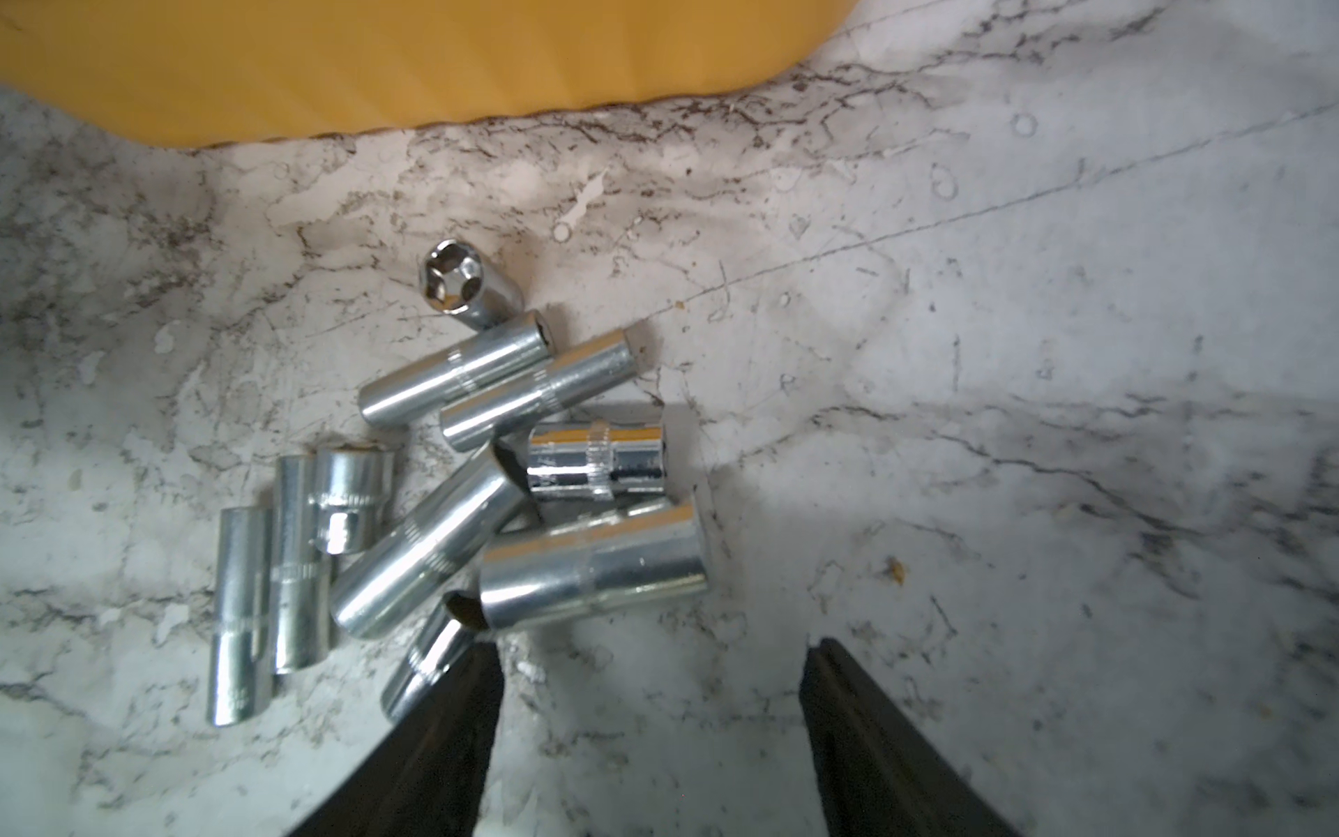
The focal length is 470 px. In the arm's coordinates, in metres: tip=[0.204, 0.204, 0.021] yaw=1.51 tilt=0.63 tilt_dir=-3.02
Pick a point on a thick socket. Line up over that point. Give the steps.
Thick socket: at (595, 573)
Spot straight below the gripper: (663, 654)
Gap right in the image ≈ -0.013 m
Gap up in the image ≈ 0.018 m
Image right, in the arm's axes = (cos(yaw), sin(yaw)) = (cos(1.51), sin(1.51)) = (0.061, 0.998)
Image up, in the arm's axes = (-sin(yaw), cos(yaw)) = (-0.998, 0.061)
Move = gap right · image right + gap up · image up = -0.013 · (0.061, 0.998) + 0.018 · (-0.998, 0.061) = (-0.019, -0.012) m
New position = tip + move = (0.204, 0.204) + (-0.019, -0.012) = (0.185, 0.192) m
Length of the move = √((-0.019)² + (-0.012)²) = 0.022 m
Lined up before the move (within 0.02 m)? 0.022 ≥ 0.02, so no
